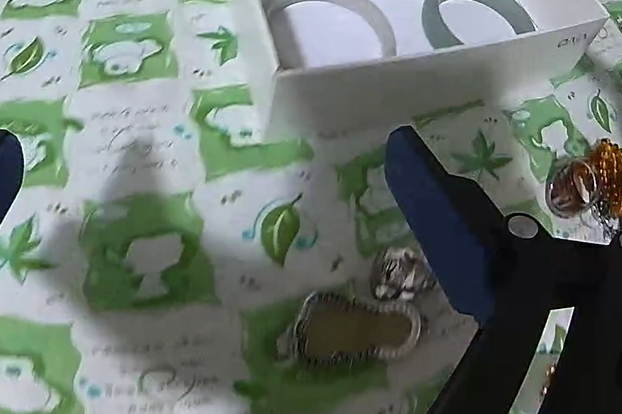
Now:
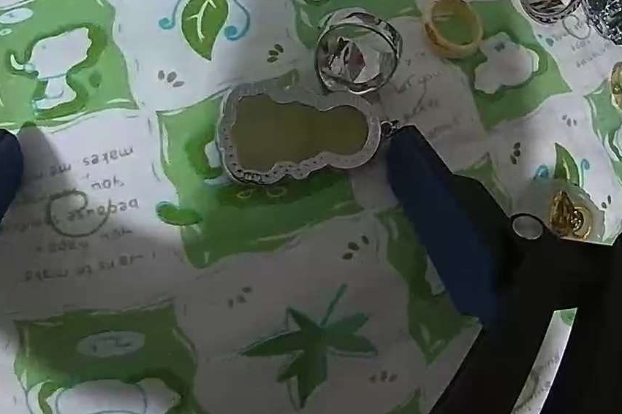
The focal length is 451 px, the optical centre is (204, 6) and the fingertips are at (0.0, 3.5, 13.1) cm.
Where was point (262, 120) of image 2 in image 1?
[324, 321]
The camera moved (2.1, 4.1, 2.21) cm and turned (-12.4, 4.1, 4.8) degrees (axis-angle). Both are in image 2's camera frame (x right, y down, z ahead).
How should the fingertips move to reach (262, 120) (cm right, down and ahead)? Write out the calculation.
Same point in image 1: (324, 321)
Lens distortion: too large to triangulate
Depth by eye ≈ 11.4 cm
Right of the camera = (x - centre x) · depth / focal length = (262 - 204) · 11.4 / 451 = 1.5 cm
Down from the camera = (y - centre y) · depth / focal length = (120 - 6) · 11.4 / 451 = 2.9 cm
From the fingertips = (right, down, depth) - fingertips = (1.5, 2.9, 11.4) - (0.0, 3.5, 13.1) = (1.5, -0.6, -1.7) cm
Is that point where the fingertips would close? yes
